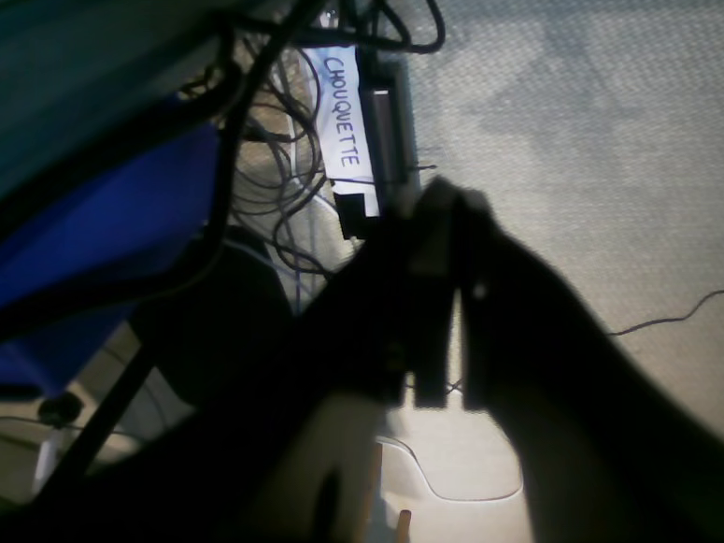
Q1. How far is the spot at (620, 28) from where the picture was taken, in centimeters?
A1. 55.4cm

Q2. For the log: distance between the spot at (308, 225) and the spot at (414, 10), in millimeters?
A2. 336mm

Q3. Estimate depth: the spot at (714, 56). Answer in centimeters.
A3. 54.7cm

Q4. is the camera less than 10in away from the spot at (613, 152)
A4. No

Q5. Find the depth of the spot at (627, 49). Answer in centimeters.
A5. 56.5cm

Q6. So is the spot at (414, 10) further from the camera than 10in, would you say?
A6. Yes

